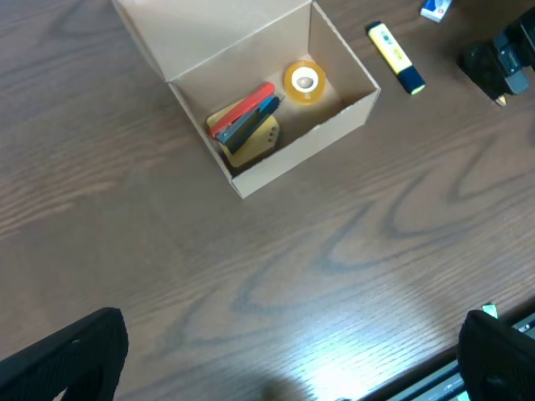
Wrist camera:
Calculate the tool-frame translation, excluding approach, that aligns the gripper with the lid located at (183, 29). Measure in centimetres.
left by 12.2; up by 6.7
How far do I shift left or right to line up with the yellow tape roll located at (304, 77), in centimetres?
right by 2.1
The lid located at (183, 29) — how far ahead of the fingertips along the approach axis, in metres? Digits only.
0.389
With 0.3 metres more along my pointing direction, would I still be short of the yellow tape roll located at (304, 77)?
yes
